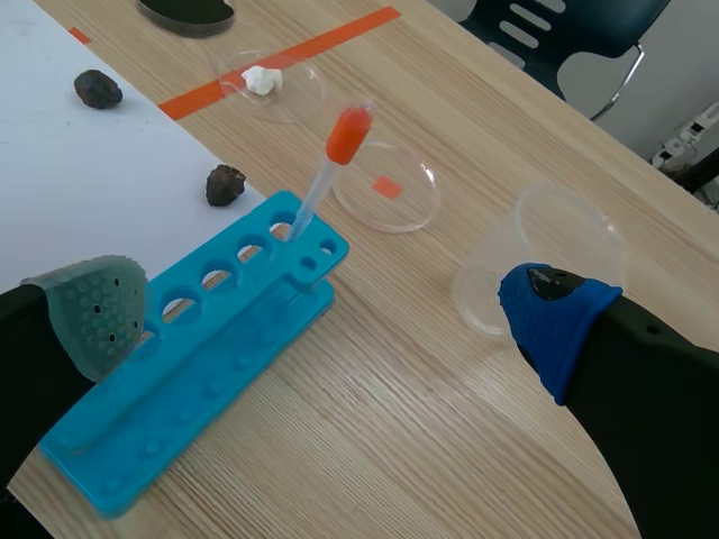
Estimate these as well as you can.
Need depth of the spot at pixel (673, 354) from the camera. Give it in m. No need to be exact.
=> Approx. 0.07 metres.
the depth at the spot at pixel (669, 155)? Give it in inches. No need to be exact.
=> Approx. 62 inches.
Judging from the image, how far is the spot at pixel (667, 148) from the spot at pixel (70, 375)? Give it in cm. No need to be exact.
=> Approx. 191 centimetres.
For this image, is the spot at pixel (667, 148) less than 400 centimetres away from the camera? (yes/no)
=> Yes.
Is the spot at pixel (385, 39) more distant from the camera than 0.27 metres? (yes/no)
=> Yes.
